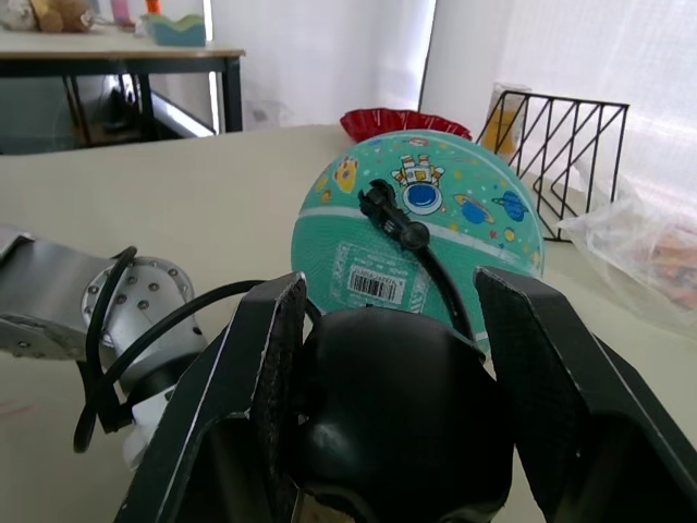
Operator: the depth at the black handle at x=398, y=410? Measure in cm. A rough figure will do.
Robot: 7 cm
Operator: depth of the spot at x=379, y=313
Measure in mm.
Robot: 86 mm
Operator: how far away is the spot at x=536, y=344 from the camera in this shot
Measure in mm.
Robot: 69 mm
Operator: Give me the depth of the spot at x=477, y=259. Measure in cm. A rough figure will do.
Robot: 23 cm
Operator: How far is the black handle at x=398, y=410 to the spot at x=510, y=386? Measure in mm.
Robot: 24 mm
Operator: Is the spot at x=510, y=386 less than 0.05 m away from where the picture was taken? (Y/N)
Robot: N
